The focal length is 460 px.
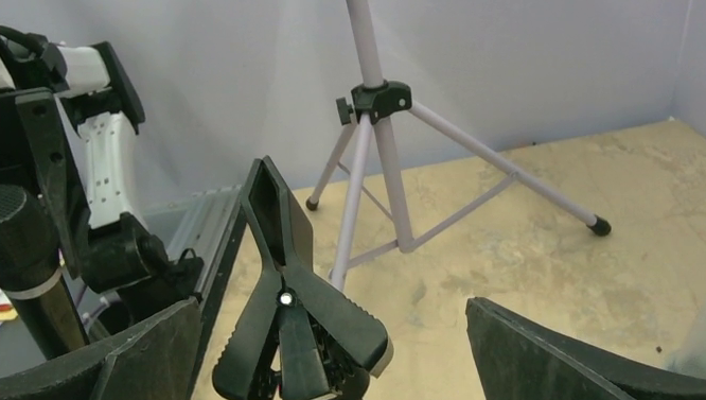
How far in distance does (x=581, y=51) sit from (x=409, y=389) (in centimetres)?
56.0

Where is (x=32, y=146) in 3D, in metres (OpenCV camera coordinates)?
(-0.215, -0.035, 0.298)

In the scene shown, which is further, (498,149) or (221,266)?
(498,149)

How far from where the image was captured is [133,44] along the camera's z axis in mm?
705

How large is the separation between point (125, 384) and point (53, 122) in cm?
27.8

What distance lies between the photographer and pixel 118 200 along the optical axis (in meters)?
0.553

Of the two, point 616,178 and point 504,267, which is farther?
point 616,178

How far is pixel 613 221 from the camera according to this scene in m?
0.575

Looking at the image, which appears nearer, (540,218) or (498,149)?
(540,218)

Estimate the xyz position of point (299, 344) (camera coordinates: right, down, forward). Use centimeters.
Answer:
(-1.5, 4.1, 13.0)

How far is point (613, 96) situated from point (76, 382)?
827 millimetres

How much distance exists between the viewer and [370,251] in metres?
0.606

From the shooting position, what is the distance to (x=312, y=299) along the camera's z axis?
5.27 inches

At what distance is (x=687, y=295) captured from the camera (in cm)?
46.6

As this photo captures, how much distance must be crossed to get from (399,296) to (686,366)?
0.307 m

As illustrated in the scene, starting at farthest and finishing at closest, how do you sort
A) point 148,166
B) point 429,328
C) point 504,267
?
point 148,166 → point 504,267 → point 429,328

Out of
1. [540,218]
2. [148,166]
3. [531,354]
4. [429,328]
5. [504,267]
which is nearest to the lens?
[531,354]

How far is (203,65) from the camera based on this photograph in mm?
721

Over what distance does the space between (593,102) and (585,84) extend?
0.035 metres

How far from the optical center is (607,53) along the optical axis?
2.293 feet

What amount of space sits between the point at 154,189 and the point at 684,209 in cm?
83.0

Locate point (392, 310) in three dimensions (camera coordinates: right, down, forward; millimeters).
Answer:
(45, 127, 535)

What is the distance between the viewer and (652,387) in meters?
0.066
